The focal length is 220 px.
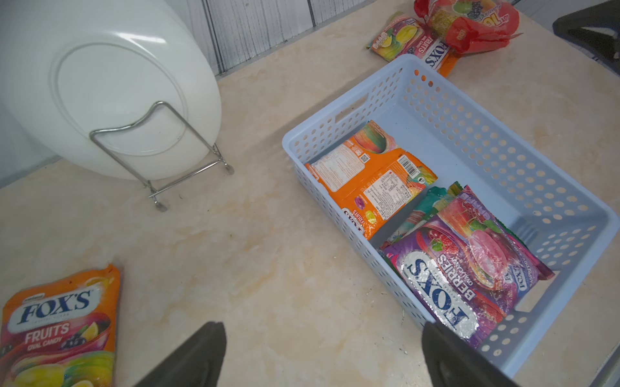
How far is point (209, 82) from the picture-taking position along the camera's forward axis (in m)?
0.27

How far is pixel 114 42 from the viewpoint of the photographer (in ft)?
0.69

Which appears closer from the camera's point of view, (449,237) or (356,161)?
(449,237)

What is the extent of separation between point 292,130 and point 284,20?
300 millimetres

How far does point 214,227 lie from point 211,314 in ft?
0.36

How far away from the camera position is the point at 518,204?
12.82 inches

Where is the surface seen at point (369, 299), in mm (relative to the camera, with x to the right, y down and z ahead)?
(70, 120, 292)

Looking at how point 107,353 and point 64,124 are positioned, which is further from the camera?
point 107,353

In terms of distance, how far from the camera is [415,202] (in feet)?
1.11

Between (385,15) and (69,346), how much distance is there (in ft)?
2.46

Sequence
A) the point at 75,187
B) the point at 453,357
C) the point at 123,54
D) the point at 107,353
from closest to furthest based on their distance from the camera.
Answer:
the point at 453,357 → the point at 123,54 → the point at 107,353 → the point at 75,187

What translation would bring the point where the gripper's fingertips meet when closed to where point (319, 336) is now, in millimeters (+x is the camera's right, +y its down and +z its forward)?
(3, 107, 182)

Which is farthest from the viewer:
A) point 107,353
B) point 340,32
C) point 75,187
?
point 340,32

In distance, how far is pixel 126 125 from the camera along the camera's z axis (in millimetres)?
241

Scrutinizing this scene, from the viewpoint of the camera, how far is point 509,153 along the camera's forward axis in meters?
0.30

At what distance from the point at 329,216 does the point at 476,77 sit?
0.41 m

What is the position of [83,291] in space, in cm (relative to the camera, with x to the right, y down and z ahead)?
(-29.8, 10.2, 27.5)

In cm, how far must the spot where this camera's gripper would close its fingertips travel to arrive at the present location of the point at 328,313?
20.9

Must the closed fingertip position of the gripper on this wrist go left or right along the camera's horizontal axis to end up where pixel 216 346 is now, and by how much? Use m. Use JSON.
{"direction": "left", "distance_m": 0.040}

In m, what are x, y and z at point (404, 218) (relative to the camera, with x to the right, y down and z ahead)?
(0.130, 0.019, 0.326)

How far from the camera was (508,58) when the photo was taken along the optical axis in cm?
45.3

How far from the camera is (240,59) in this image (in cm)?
43.6

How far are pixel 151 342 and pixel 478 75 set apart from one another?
688mm

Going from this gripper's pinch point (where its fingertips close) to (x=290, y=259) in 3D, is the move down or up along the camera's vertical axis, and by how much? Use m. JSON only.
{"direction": "down", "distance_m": 0.022}

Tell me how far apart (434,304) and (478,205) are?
0.420ft

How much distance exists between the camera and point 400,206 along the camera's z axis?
0.30 meters

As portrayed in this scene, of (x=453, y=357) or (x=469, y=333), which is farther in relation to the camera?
(x=469, y=333)
